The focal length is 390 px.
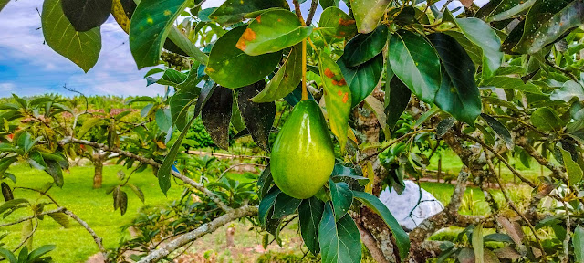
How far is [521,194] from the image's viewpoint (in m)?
4.59

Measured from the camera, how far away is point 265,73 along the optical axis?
36cm

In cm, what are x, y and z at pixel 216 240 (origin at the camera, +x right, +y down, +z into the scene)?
(-75, 109, 394)

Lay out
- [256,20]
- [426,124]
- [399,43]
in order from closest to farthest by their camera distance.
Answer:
1. [256,20]
2. [399,43]
3. [426,124]

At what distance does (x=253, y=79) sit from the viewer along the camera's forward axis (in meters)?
0.36

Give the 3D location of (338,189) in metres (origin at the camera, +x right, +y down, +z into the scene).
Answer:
(0.07, 0.09, 0.59)

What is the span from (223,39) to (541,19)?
0.28 m

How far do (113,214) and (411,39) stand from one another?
15.5 feet

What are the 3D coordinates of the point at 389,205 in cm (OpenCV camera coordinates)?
(88, 67, 355)

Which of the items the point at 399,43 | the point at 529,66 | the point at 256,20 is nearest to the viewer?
the point at 256,20

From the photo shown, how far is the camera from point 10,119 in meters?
1.40

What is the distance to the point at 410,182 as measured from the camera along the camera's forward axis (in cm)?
376

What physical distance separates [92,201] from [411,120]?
4235 millimetres

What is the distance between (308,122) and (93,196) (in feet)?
17.4

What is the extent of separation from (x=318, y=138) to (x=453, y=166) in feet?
26.2

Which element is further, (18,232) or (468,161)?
(18,232)

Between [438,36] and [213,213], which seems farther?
[213,213]

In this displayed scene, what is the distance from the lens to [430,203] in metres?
3.69

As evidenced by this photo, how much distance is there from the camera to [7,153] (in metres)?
1.13

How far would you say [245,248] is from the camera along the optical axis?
3697 millimetres

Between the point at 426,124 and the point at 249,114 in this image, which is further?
the point at 426,124

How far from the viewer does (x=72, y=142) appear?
133 cm

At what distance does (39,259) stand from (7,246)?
2737mm
